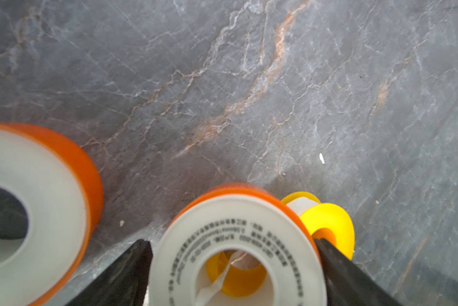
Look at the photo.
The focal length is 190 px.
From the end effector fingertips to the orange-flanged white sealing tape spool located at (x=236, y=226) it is 3.0 centimetres.
